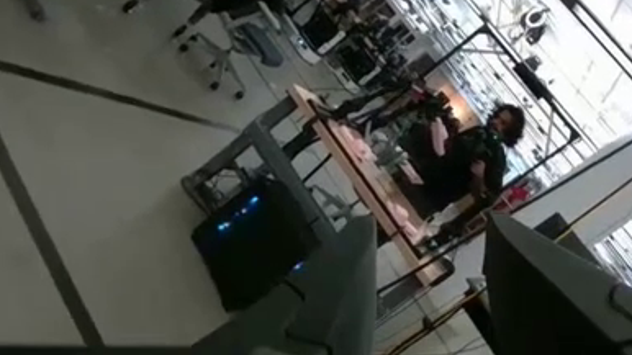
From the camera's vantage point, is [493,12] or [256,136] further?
[493,12]

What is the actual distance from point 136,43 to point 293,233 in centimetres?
183.0

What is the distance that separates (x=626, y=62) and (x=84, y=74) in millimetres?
3136

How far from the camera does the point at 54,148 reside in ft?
7.529

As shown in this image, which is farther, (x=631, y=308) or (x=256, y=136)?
(x=256, y=136)

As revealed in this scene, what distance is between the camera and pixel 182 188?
2875mm

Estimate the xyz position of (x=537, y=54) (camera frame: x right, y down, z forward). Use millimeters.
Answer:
(1813, -1002, 4098)

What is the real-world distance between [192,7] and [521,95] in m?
2.785

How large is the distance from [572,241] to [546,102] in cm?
116.6

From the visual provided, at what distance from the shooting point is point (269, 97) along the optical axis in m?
4.865

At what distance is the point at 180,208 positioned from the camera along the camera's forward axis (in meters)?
2.755

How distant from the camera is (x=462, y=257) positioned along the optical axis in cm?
287.1

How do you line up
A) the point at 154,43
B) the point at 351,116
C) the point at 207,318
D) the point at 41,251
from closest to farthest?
the point at 41,251 < the point at 207,318 < the point at 351,116 < the point at 154,43

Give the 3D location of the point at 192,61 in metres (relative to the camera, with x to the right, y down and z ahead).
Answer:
(-0.912, -0.877, 4.051)

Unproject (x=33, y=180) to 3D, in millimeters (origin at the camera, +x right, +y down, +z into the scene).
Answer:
(-1042, 7, 2099)

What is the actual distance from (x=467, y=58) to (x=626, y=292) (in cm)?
364.7

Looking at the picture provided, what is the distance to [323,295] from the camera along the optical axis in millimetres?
71

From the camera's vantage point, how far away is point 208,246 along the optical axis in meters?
2.648

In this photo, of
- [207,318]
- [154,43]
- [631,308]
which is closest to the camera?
[631,308]

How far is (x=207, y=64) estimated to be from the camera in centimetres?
423.9

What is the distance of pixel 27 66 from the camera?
8.120 feet

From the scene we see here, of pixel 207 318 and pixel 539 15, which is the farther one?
pixel 539 15

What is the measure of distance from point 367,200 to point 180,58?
6.839 ft
